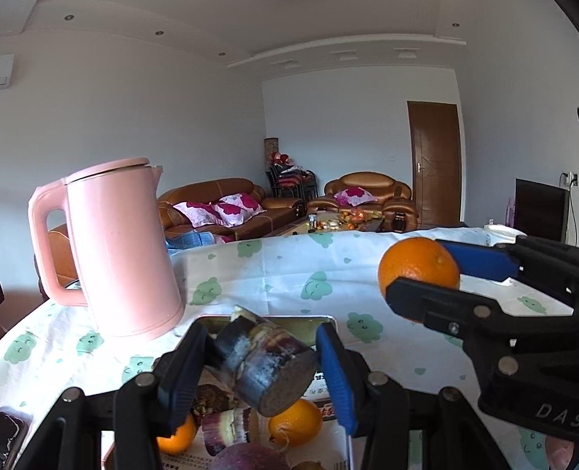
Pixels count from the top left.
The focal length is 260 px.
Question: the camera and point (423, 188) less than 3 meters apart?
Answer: No

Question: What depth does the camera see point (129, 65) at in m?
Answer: Approximately 2.04 meters

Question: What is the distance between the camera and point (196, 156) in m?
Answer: Approximately 3.14 meters

